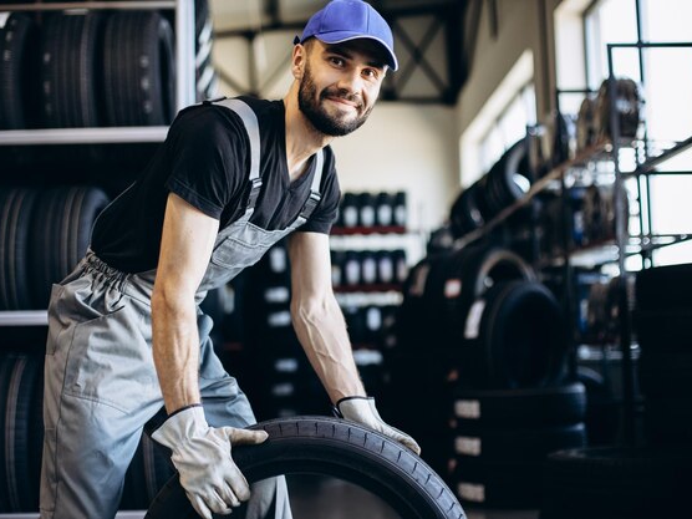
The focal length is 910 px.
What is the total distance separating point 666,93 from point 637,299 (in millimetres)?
3031

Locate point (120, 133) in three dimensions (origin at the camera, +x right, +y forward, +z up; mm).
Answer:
(-819, 3283, 456)

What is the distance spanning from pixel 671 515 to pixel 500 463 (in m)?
1.28

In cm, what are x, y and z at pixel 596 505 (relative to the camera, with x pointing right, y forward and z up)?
(91, 330, -89)

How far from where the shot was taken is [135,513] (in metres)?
3.13

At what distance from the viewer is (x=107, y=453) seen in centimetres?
206

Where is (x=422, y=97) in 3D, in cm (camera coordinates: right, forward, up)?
(113, 1349, 240)

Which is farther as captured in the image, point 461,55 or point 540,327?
point 461,55

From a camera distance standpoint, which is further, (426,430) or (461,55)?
(461,55)

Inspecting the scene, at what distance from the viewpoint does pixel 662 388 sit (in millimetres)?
3629

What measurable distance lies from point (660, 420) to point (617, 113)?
1768 mm

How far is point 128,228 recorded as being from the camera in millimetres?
2133

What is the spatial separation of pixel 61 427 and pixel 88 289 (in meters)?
0.33

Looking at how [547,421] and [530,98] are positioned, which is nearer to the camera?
[547,421]

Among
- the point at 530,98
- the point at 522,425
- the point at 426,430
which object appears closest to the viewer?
the point at 522,425

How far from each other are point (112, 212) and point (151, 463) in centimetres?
125

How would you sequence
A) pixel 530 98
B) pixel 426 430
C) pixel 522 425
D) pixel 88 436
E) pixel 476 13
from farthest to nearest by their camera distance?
pixel 476 13
pixel 530 98
pixel 426 430
pixel 522 425
pixel 88 436

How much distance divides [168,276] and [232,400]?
55 centimetres

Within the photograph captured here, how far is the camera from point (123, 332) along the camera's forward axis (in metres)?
2.14

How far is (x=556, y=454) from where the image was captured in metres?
3.60

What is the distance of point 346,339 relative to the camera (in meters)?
2.32

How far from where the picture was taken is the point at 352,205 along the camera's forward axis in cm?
1060

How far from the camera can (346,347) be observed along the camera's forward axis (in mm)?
2311
